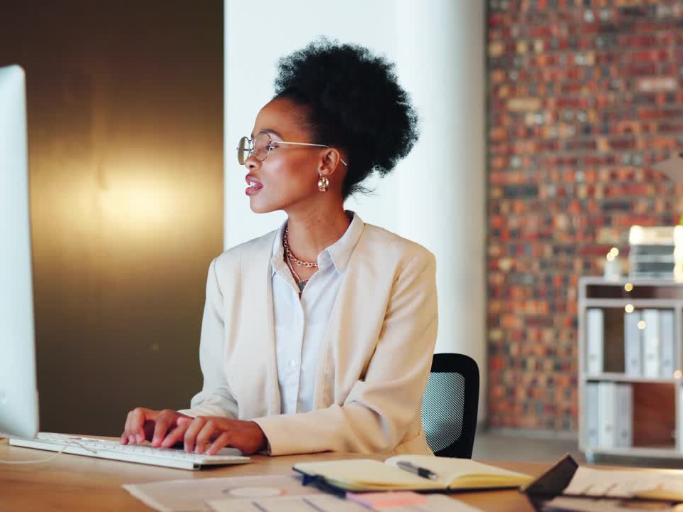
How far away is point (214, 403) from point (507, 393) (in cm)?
394

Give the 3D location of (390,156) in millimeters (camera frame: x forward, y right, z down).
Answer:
(1995, 112, -228)

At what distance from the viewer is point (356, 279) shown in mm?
1683

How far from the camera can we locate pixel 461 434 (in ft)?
5.88

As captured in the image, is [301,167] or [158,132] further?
[158,132]

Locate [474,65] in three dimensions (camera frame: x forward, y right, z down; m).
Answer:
(5.28, 0.81, -1.16)

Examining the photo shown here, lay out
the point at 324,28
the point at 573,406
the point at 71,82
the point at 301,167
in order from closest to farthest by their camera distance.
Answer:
the point at 301,167, the point at 71,82, the point at 324,28, the point at 573,406

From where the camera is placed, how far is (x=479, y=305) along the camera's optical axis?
5.28m

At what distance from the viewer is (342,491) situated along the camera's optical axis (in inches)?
39.6

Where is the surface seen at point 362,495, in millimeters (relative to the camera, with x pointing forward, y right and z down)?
(980, 24, 271)

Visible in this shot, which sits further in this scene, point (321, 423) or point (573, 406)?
point (573, 406)

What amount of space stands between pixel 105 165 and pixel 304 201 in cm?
88

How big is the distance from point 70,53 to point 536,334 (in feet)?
12.1

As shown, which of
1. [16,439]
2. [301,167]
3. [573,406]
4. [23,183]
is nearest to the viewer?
[23,183]

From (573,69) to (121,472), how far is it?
467cm

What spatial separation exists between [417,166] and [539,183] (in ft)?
2.61

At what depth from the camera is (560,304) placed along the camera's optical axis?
5286 mm

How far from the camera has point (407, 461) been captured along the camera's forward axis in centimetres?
113

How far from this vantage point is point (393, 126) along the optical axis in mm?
1965

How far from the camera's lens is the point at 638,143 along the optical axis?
17.1 ft

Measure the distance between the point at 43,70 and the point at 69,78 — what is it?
10 centimetres

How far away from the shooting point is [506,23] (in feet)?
17.7

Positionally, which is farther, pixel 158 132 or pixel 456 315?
pixel 456 315
